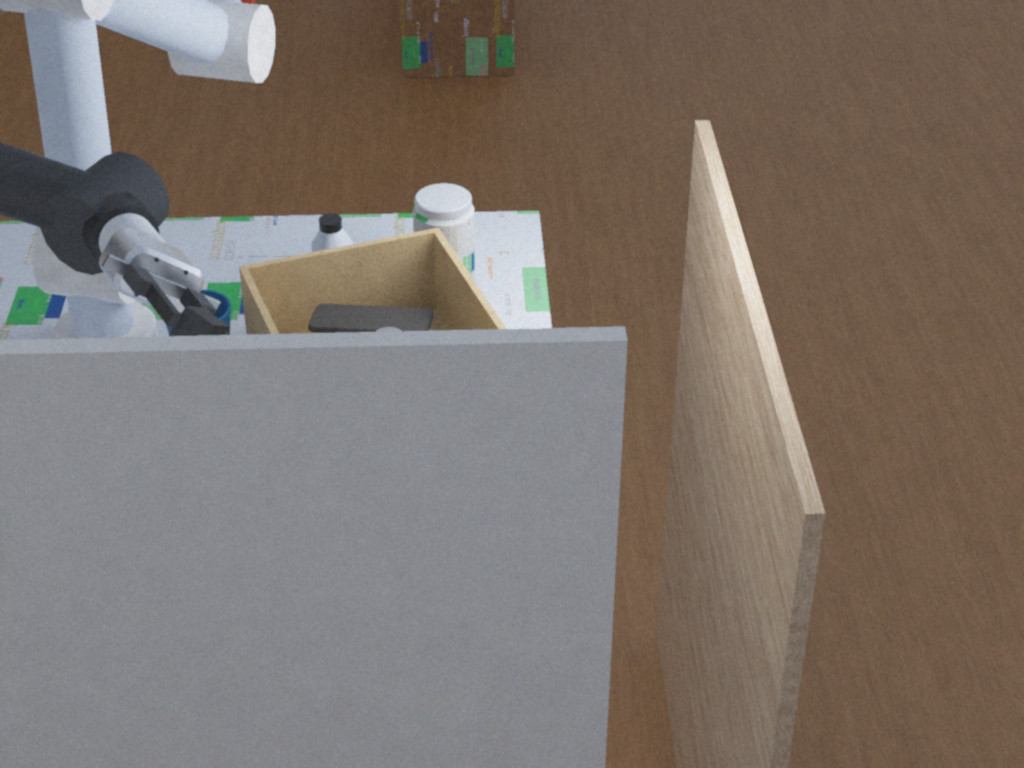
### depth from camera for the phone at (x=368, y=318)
2.07 m

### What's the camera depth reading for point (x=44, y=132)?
1.95 m

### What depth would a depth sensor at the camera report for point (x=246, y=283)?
2.05 m

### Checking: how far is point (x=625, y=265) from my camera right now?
3.95 m

